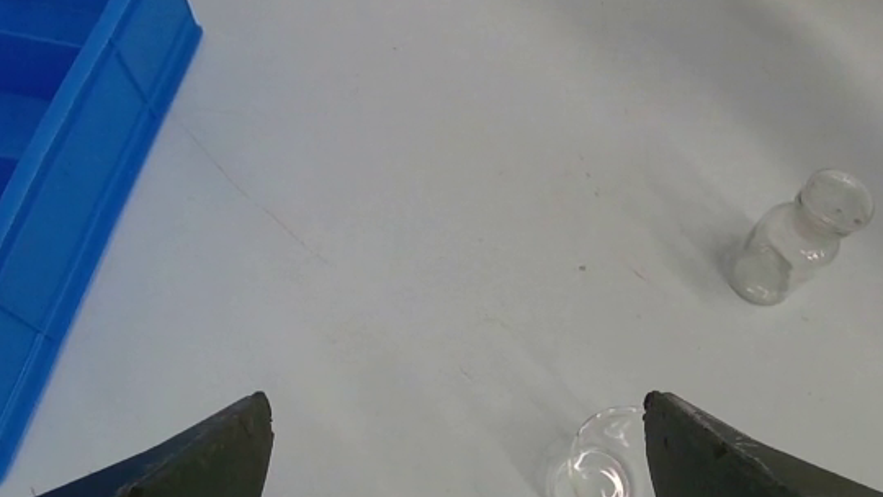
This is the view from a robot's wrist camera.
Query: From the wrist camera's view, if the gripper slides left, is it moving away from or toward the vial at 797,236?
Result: away from
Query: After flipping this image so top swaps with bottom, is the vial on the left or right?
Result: right
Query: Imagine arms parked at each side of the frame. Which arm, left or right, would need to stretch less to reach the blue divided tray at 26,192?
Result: left
